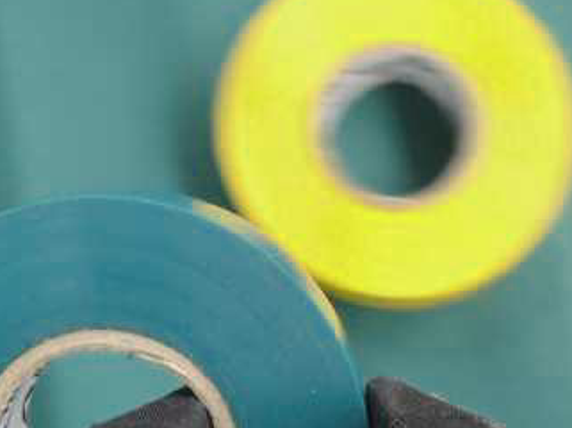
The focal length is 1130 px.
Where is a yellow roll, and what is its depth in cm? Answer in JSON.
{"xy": [362, 24], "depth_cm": 24.3}
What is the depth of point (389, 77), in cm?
25.8
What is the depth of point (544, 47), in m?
0.239
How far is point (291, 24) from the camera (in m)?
0.244
